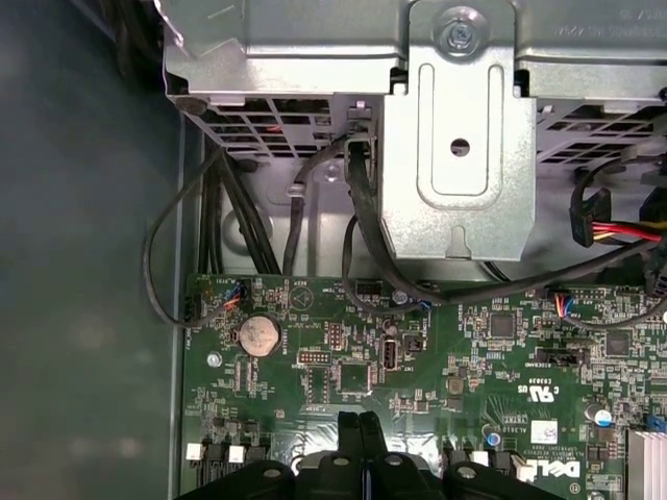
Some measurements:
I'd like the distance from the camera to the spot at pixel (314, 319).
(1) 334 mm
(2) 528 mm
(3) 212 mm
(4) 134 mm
(3)
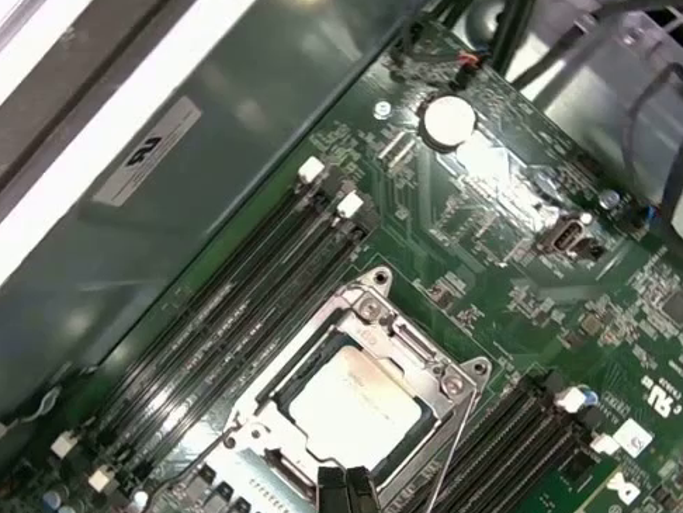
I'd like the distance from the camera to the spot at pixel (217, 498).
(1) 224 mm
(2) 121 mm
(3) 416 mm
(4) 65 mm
(1)
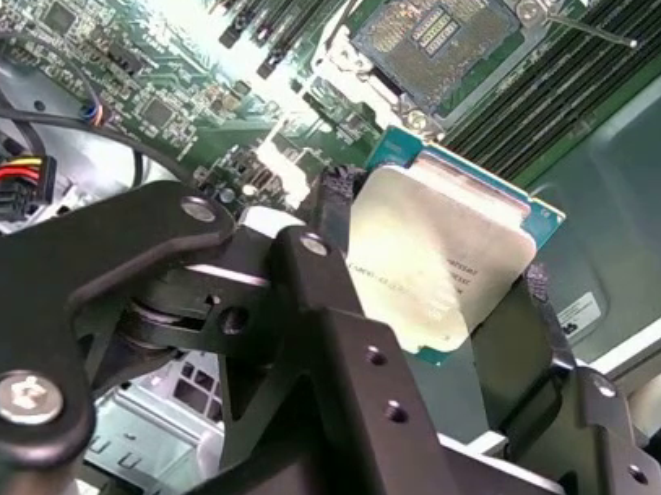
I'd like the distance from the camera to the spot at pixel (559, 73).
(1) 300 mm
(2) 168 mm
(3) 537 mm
(1)
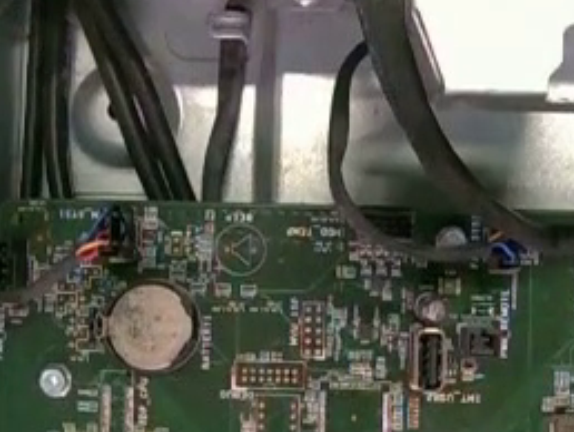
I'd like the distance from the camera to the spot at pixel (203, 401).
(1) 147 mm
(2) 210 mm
(2)
